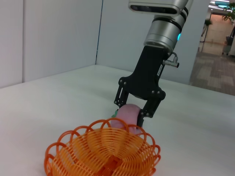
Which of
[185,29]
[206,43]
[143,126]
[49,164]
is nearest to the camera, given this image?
[49,164]

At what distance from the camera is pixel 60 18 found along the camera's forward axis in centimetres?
74.8

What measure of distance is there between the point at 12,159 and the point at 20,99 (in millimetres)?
237

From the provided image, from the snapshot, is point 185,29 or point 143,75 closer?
point 143,75

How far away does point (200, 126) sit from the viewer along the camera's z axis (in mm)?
552

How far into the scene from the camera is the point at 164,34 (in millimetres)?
383

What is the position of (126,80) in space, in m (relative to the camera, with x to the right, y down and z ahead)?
(0.020, -0.016, 0.397)

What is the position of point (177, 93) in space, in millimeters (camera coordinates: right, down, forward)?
(218, 15, 784)

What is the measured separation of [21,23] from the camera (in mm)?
606

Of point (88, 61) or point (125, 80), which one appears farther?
point (88, 61)

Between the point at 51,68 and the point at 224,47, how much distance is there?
3.804 m

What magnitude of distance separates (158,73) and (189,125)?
0.228 metres

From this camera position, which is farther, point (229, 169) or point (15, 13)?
point (15, 13)

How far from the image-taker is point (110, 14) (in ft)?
3.238

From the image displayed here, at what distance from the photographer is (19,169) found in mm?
328

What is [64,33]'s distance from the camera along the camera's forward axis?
78.7cm

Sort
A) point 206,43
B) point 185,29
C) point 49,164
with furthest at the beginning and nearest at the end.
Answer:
point 206,43 → point 185,29 → point 49,164

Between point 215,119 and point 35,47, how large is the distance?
0.552 m

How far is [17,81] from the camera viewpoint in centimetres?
64.6

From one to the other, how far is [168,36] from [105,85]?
1.314 feet

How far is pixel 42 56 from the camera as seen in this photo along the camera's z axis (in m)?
0.710

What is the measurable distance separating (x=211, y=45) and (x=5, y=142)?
409.1 centimetres

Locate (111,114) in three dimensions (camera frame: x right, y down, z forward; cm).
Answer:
(-0.9, 6.3, 54.4)
